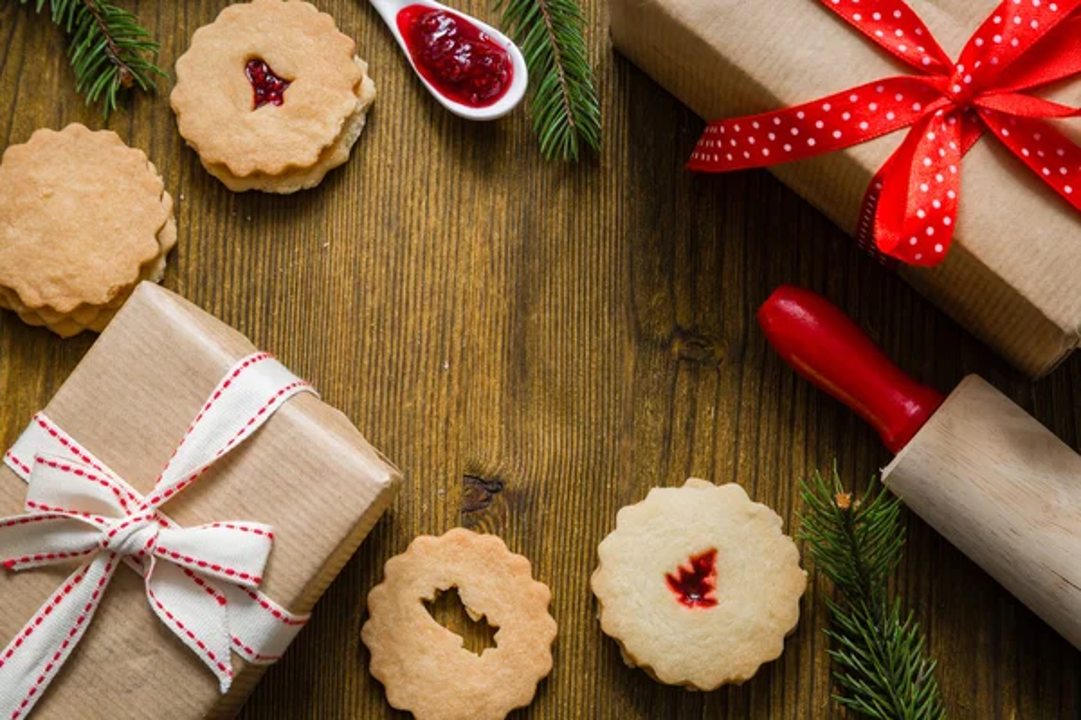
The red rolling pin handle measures 2.3 centimetres across.
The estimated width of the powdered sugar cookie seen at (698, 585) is 6.8 centimetres.
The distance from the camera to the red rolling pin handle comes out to 58.1 centimetres.
